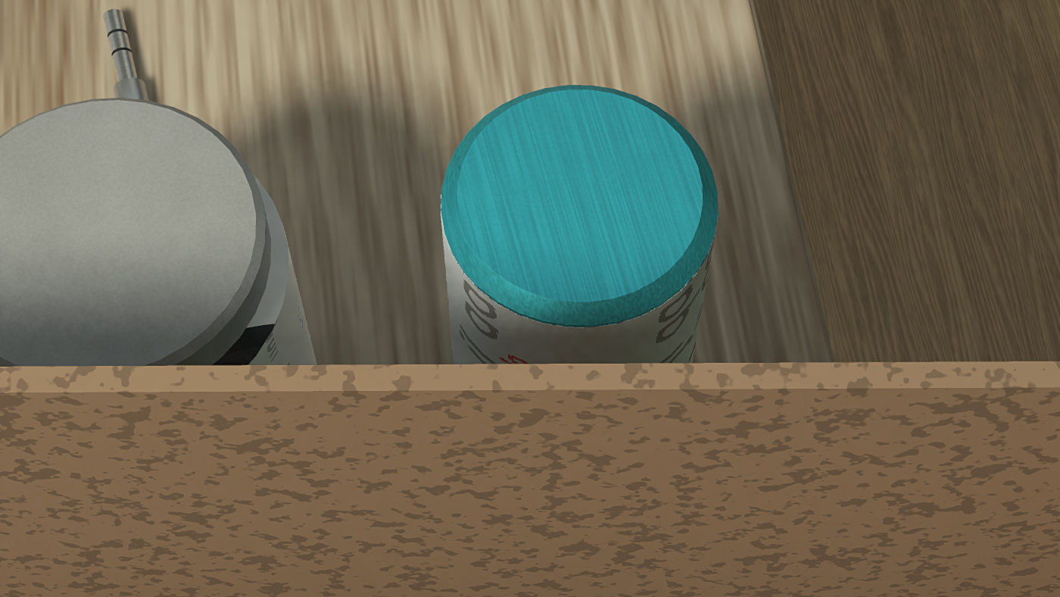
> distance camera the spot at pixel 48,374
311 mm
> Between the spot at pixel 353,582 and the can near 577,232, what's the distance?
98 mm
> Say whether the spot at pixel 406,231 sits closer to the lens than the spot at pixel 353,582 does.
no
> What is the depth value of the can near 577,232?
435 mm
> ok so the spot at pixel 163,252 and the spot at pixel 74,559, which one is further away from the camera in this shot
the spot at pixel 163,252
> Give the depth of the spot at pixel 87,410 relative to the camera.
316 mm
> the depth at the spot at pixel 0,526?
366 mm
